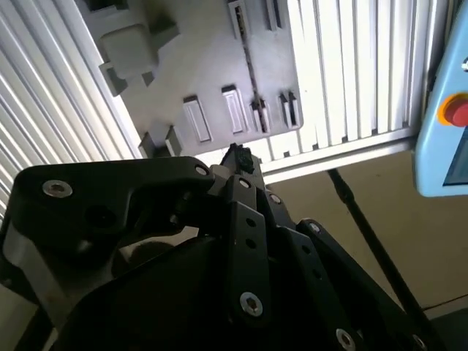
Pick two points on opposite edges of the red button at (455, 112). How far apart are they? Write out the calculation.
Physical size ≈ 3.1 cm
Endpoints: (455, 97), (455, 126)
Size in pixels = 126 - 97 = 29 px
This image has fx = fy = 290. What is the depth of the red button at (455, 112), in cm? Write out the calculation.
Depth = focal length × physical size / size in pixels = 290 × 3.1 / 29 = 31.0 cm
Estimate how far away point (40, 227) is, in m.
0.07
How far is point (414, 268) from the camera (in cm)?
170.9
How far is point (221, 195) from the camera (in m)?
0.11
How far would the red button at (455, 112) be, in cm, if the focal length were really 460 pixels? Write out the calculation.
Depth = focal length × physical size / size in pixels = 460 × 3.1 / 29 = 49.2 cm
